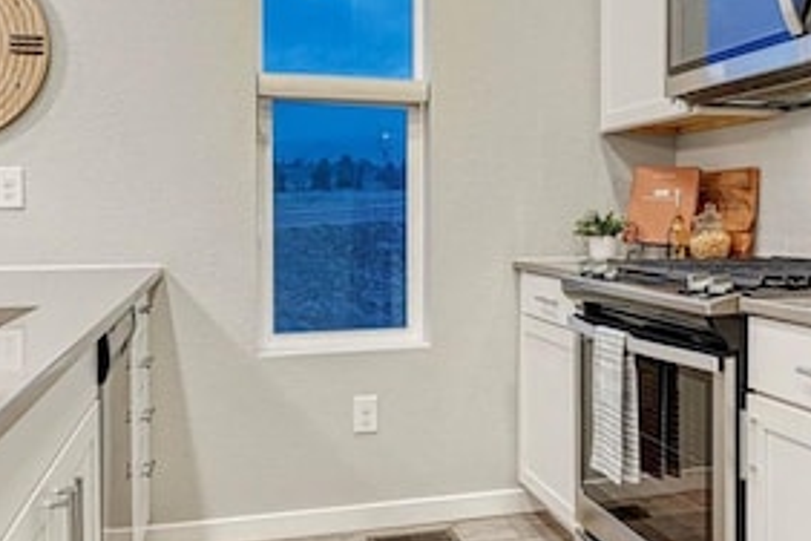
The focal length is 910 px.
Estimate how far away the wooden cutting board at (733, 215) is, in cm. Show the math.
Edge pixels: (731, 167), (732, 257)
Actual size ≈ 29.4 cm
Size in the image = √((732 - 731)² + (257 - 167)²) = 90 px
Depth = focal length · actual size / size in the image = 910 · 29.4 / 90 = 297.3 cm
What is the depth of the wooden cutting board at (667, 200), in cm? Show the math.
Edge pixels: (661, 165), (661, 246)
Actual size ≈ 28.3 cm
Size in the image = 246 - 165 = 81 px
Depth = focal length · actual size / size in the image = 910 · 28.3 / 81 = 317.9 cm
